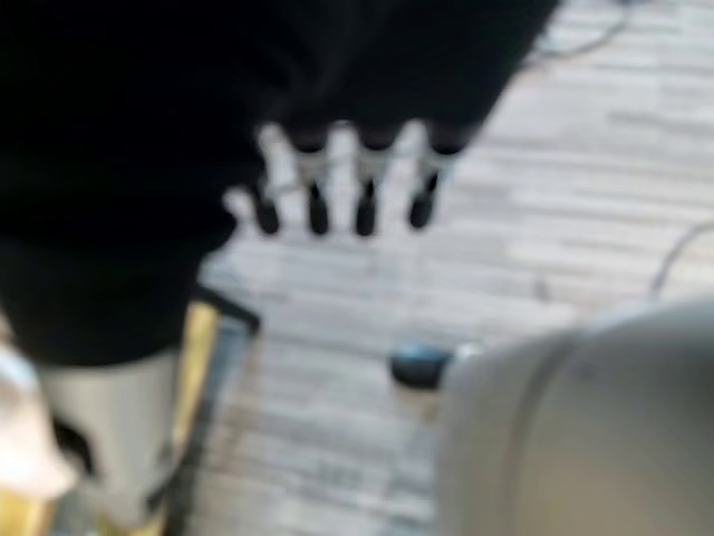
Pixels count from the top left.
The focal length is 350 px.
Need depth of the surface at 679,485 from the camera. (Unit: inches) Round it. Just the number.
3
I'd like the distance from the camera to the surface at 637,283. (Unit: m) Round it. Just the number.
0.58
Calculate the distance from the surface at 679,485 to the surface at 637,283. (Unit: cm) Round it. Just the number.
64
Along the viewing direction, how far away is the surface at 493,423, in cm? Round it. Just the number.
17
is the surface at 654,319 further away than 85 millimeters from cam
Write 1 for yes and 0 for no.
1
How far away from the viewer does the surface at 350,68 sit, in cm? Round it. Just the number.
8
